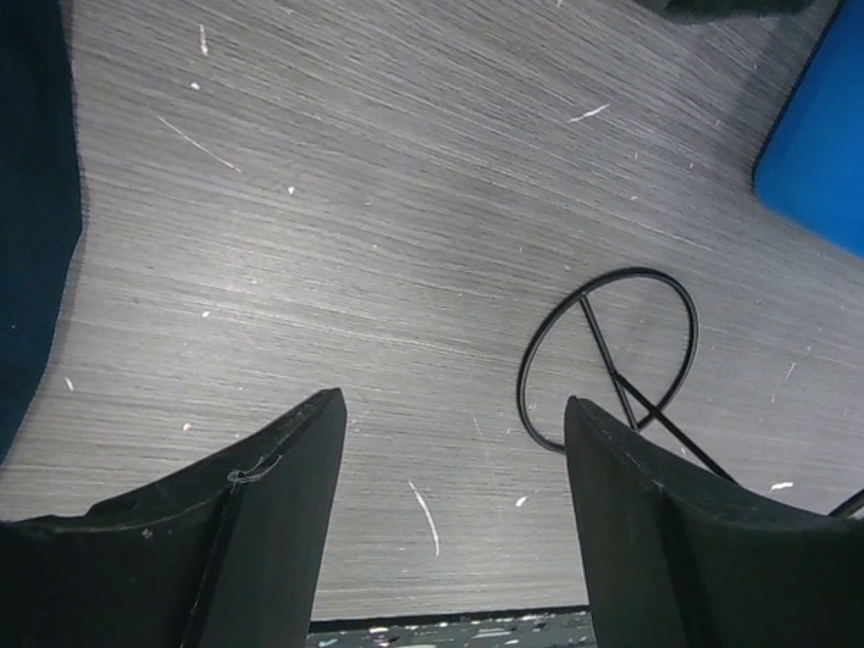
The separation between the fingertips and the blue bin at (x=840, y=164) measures 273 mm.
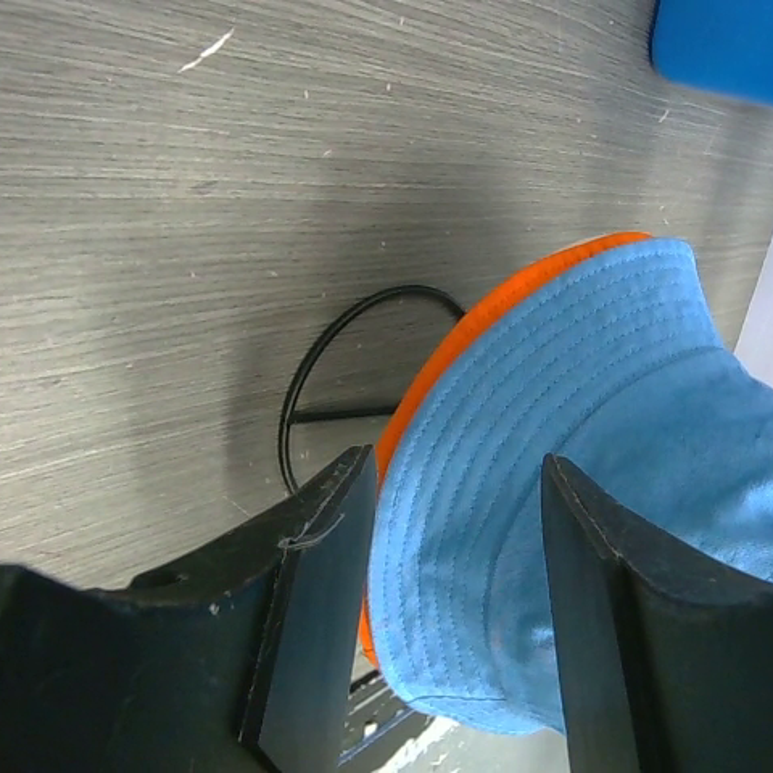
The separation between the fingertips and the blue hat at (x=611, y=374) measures 103 mm.
